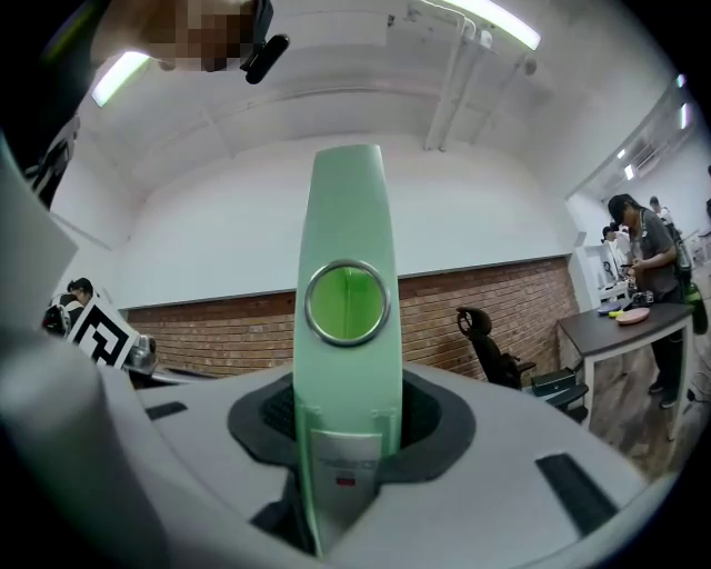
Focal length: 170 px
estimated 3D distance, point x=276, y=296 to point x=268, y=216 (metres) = 0.605
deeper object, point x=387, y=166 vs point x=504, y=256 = point x=387, y=166
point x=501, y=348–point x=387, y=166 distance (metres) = 1.804
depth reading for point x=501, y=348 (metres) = 1.010
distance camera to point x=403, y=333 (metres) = 1.053
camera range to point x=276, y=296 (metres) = 1.115
